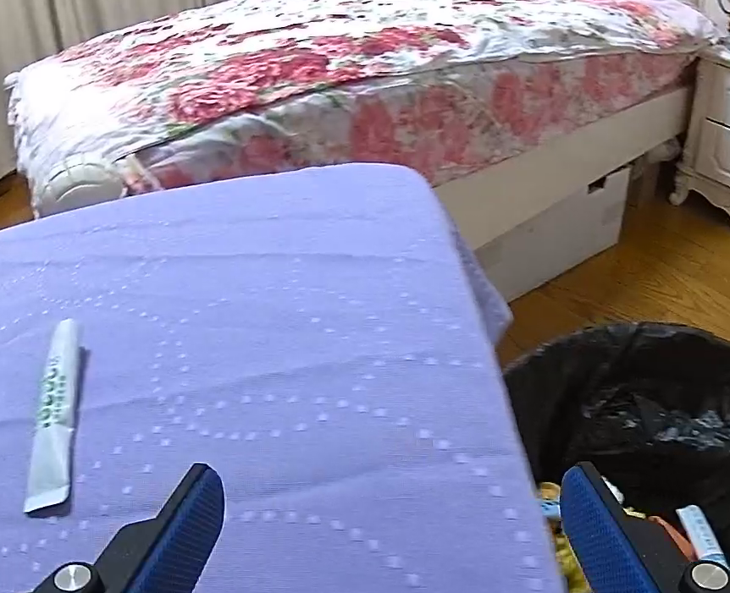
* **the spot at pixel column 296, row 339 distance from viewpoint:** 22 centimeters.
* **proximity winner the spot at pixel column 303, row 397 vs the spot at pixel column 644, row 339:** The spot at pixel column 303, row 397.
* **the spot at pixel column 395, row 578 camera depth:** 13 centimeters.
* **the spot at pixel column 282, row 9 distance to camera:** 123 centimeters.
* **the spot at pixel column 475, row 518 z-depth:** 14 centimeters.
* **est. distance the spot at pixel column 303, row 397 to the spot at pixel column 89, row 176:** 36 centimeters.
